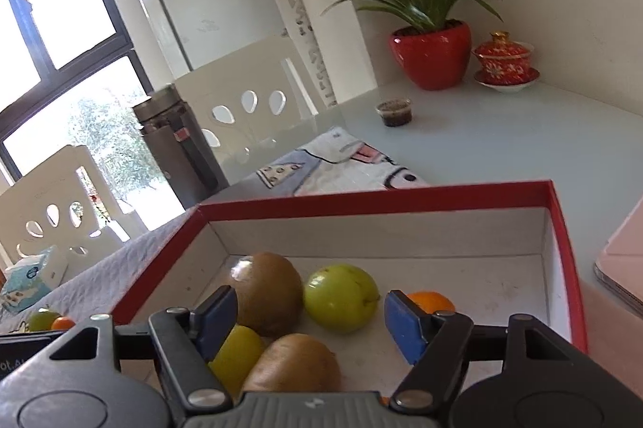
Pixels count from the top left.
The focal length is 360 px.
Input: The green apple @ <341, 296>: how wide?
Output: The green apple @ <341, 296>: about 5 centimeters.
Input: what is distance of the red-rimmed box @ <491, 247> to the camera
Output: Somewhere near 23 centimeters.
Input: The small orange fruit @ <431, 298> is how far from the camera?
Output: Roughly 20 centimeters from the viewpoint.
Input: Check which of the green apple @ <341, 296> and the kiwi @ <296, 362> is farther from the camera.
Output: The green apple is more distant.
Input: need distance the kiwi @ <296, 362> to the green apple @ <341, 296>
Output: Somewhere around 5 centimeters.
